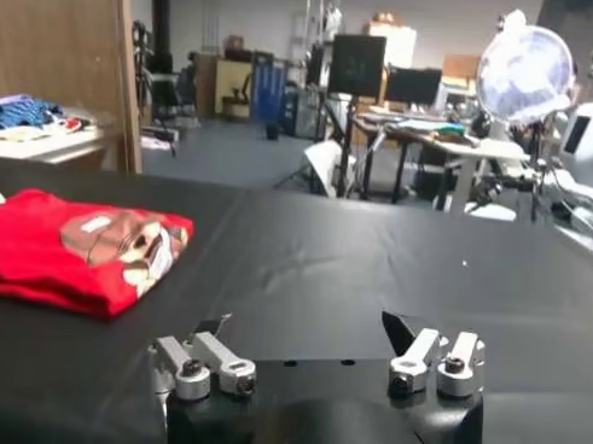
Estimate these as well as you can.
Question: I'd like the distance from the camera to the surface at <434, 196>. (in feet) Roughly is fine. Answer in a sentence.
Answer: The surface at <434, 196> appears at a camera distance of 13 ft.

Question: What's the front-to-back distance from the shirt seen at <35, 249> to the surface at <85, 17>, relative to the camera in feet? Roughly is fine. Answer in a sentence.
Answer: The extra depth of the surface at <85, 17> over the shirt seen at <35, 249> is 3 ft.

Question: How far is the surface at <431, 59> from where the picture was taken in feet? Roughly is fine. Answer in a sentence.
Answer: The image puts the surface at <431, 59> at a depth of 22 ft.

Question: The surface at <518, 425> and the surface at <318, 202>: which one is nearer to the camera? Answer in a sentence.
Answer: The nearer to the camera, of the surface at <518, 425> and the surface at <318, 202>, is the surface at <518, 425>.

